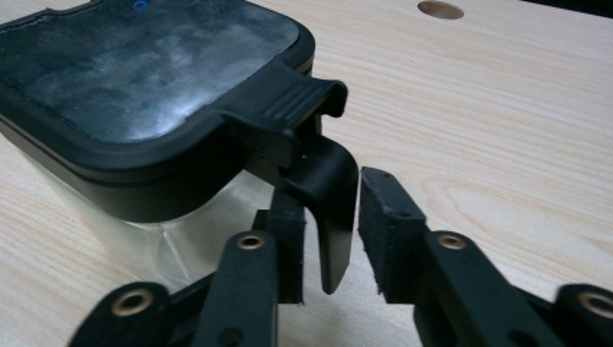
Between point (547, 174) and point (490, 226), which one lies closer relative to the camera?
point (490, 226)

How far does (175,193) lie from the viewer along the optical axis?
0.083 m

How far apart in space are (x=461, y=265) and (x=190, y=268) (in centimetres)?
10.5

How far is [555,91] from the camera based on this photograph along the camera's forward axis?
24.5 cm

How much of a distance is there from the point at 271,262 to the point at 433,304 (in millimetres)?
37

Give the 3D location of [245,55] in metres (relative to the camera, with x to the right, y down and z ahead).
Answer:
(-0.020, -0.038, 0.102)

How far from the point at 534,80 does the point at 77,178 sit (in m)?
0.310

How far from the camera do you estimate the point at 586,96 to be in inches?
9.56

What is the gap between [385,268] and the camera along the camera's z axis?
77mm

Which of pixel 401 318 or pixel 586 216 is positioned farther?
pixel 586 216

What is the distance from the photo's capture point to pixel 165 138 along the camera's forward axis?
78 mm

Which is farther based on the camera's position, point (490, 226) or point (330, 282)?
point (490, 226)

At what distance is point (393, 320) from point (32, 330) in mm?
137

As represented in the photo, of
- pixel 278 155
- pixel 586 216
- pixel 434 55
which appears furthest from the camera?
pixel 434 55

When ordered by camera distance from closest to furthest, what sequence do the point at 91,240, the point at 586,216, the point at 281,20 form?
1. the point at 281,20
2. the point at 91,240
3. the point at 586,216

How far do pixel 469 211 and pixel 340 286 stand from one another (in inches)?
3.20

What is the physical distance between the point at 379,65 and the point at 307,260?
18.0cm

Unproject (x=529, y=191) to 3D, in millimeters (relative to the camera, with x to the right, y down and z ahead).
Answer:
(125, 10, 175)

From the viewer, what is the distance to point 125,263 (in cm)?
13.4

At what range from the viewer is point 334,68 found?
247 millimetres

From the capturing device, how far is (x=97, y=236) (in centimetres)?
13.7

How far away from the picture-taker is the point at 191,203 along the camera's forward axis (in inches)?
3.49

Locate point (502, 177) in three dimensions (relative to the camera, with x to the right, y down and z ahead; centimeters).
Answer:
(11.4, 0.2, 18.1)
